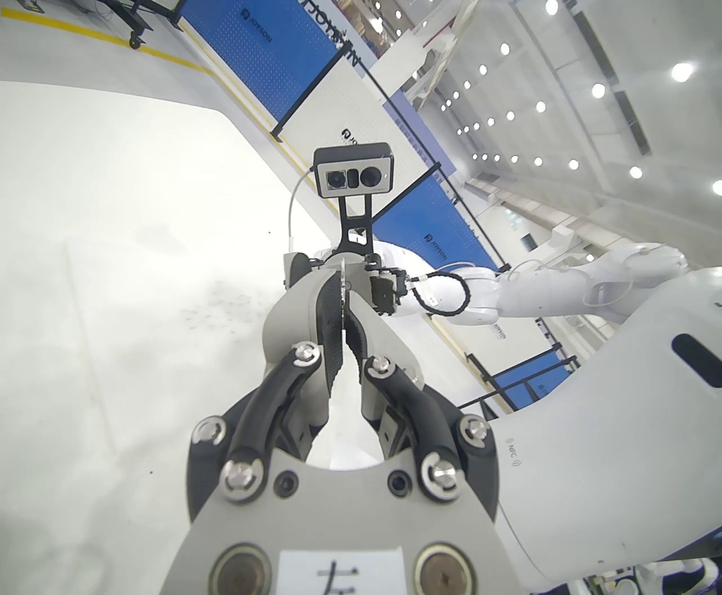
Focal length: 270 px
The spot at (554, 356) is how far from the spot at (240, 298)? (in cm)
It comes to 471.8 centimeters.
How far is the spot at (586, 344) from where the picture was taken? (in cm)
The spot at (586, 344) sits about 410.4 centimeters away.
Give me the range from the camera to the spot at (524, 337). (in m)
3.941 meters or so.
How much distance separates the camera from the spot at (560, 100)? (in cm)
Somewhere near 440.5 centimeters.
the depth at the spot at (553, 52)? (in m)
Its depth is about 4.008 meters.
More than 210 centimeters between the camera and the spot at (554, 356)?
yes
